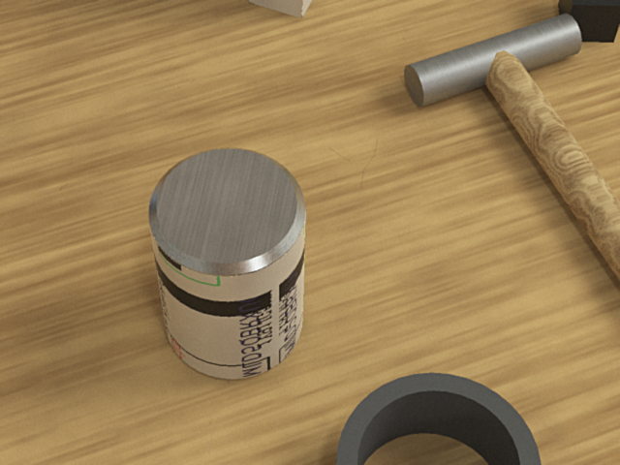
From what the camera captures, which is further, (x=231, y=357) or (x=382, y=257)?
(x=382, y=257)

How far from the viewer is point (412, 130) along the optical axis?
74.8 centimetres

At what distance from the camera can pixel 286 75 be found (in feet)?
2.531

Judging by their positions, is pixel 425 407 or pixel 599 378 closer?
pixel 425 407

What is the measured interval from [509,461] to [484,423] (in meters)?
0.021

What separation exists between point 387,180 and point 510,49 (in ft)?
0.376

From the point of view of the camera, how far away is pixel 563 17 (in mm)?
768

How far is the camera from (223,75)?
0.771 meters

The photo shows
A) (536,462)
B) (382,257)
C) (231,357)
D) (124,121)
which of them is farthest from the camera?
(124,121)

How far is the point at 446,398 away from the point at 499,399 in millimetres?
26

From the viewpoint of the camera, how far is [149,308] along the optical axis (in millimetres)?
674

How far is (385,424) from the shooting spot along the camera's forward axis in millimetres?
610

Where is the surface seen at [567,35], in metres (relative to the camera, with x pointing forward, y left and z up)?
(0.762, -0.159, 0.122)

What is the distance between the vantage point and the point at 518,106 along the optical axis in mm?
732

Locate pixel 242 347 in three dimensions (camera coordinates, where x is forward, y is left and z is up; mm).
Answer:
(619, 34, -58)

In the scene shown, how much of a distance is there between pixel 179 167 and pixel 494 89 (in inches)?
9.47

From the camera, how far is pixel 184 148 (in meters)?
0.737

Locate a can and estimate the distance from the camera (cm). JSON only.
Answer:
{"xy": [230, 261], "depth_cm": 56.2}
